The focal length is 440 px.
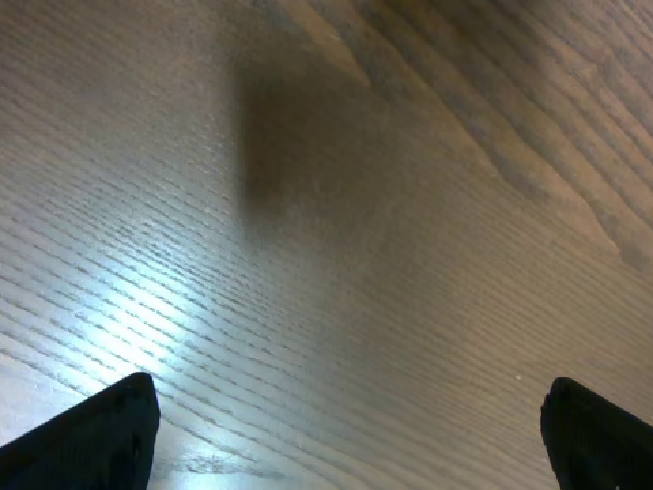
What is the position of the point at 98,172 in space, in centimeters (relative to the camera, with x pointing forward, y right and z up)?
(18.5, -9.2, 3.0)

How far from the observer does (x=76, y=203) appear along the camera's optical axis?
186 millimetres

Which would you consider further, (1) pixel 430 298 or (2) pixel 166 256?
(1) pixel 430 298

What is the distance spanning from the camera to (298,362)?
0.213 metres

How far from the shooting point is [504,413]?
23.7 centimetres

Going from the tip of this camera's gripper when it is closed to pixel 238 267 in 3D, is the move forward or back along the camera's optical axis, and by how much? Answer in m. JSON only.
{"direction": "forward", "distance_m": 0.105}

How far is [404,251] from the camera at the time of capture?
0.210 metres

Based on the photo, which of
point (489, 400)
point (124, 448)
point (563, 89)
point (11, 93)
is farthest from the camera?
point (489, 400)

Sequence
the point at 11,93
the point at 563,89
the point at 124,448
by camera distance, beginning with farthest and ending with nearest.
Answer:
the point at 563,89, the point at 11,93, the point at 124,448

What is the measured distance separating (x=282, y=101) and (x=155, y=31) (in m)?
0.055

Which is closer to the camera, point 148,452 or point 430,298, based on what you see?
point 148,452

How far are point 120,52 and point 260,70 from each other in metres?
0.054

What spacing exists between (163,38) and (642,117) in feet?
0.756

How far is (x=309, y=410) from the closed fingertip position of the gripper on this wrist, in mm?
133

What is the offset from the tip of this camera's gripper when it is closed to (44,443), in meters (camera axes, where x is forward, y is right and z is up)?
(-0.028, -0.046, 0.005)

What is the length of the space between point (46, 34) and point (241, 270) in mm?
117

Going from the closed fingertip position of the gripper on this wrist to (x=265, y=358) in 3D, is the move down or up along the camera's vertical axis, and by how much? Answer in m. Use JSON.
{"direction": "down", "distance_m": 0.020}

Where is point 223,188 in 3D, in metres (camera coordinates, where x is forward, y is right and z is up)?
(0.193, -0.044, 0.024)

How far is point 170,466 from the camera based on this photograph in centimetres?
21.4

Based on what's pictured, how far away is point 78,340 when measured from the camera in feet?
0.646

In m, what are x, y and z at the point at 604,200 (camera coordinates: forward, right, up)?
(0.221, 0.145, 0.023)

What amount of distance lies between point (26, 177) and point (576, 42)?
0.818 ft

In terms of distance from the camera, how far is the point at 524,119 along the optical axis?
0.206m

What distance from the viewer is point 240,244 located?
0.199 metres

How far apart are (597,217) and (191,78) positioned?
0.682 feet

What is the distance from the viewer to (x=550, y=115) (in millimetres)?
208
